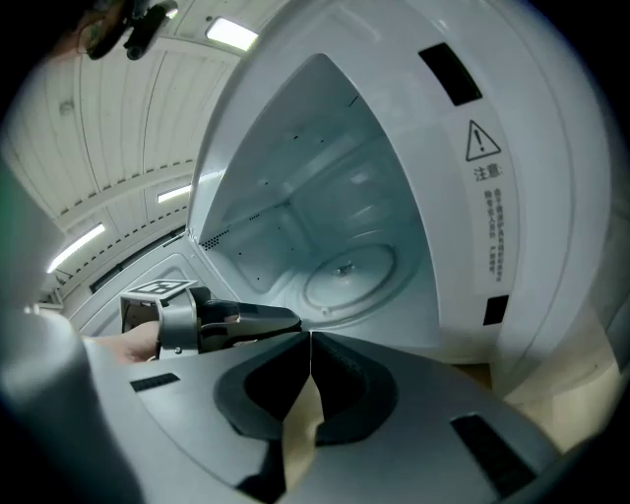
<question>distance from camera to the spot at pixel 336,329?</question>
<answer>16.8 centimetres</answer>
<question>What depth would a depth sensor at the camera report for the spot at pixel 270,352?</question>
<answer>7.1 centimetres</answer>
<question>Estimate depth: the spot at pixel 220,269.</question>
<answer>23.5 centimetres</answer>
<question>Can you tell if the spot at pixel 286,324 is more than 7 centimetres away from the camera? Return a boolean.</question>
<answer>True</answer>
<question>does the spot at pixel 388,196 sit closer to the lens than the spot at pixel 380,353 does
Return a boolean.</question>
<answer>False</answer>
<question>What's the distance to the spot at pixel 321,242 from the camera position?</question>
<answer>39.7 centimetres</answer>
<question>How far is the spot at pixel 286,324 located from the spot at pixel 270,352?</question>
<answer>7.1 centimetres</answer>
